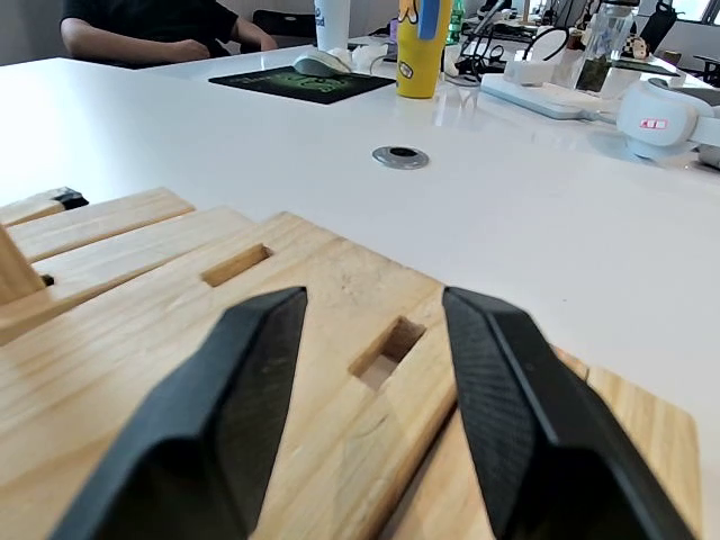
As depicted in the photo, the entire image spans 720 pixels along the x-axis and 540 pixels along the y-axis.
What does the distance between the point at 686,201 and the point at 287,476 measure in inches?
15.67

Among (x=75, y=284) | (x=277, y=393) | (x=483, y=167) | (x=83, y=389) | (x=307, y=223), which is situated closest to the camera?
(x=277, y=393)

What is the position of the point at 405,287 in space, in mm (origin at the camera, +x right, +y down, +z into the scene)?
(19, 1, 156)

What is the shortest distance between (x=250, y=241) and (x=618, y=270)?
223 millimetres

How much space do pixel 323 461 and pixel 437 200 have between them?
0.231 metres

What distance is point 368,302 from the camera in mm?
147

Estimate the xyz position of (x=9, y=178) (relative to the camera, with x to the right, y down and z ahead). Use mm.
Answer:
(-284, -86, 268)

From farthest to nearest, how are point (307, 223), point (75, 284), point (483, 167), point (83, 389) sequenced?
point (483, 167) → point (307, 223) → point (75, 284) → point (83, 389)

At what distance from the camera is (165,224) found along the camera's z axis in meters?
0.193

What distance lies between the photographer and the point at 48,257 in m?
0.170

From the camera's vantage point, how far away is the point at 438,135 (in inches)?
16.74

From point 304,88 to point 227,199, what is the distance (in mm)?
433

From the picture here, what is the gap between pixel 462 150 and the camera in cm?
38.3

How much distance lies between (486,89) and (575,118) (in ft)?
0.614

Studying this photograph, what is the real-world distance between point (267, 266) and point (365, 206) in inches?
4.92

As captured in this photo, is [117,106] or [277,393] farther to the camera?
[117,106]

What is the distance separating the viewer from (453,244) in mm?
229

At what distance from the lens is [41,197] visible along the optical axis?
22.7 cm

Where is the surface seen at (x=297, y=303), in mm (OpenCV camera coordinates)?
(-18, 5, 91)

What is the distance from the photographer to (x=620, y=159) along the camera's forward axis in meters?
0.392

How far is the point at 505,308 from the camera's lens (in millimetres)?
78

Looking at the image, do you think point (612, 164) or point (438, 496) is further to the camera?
point (612, 164)

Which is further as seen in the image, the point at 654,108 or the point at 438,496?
the point at 654,108
